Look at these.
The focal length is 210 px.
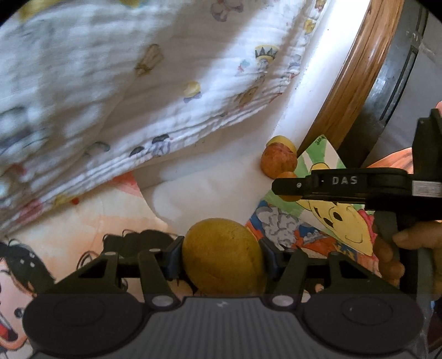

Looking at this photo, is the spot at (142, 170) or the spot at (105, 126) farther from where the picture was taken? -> It's the spot at (142, 170).
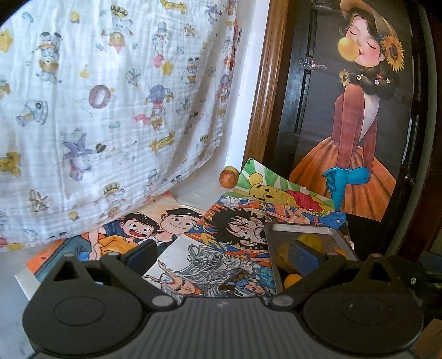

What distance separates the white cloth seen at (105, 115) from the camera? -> That's 25.2 centimetres.
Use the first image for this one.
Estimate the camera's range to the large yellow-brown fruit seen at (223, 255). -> Somewhere near 11.8 centimetres.
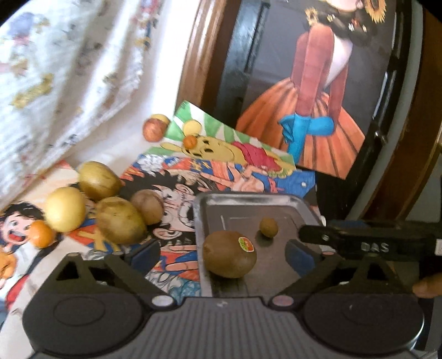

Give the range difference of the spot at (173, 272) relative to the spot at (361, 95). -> Just about -47.1 centimetres.
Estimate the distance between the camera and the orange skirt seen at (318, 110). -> About 74.4 centimetres from the camera.
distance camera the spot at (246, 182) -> 39.2 centimetres.
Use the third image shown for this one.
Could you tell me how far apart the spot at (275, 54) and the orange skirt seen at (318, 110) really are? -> Close to 29.3 centimetres.
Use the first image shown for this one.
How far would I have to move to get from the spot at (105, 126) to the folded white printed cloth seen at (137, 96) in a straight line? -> Around 2.7 centimetres.
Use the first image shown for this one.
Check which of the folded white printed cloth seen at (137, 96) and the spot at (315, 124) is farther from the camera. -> Probably the spot at (315, 124).
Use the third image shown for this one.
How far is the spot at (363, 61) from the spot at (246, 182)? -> Close to 81.4 centimetres.
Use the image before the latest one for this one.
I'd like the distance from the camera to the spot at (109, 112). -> The spot at (109, 112) sits about 25.7 centimetres away.
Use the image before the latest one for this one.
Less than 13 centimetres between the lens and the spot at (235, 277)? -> no
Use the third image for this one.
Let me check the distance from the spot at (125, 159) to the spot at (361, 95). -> It comes to 94.6 centimetres.
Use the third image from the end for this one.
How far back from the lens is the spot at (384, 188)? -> It's roughly 12.0 centimetres from the lens.
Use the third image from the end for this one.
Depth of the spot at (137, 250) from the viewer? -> It's about 14.8 centimetres away.
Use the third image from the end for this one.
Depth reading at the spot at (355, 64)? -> The camera is 29.2 centimetres from the spot at (355, 64).
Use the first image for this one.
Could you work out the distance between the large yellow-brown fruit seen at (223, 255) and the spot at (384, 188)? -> Estimated: 12.9 centimetres.
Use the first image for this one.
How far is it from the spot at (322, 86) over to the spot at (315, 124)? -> Approximately 8.6 centimetres.
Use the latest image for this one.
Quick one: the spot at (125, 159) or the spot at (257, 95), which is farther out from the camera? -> The spot at (257, 95) is further.
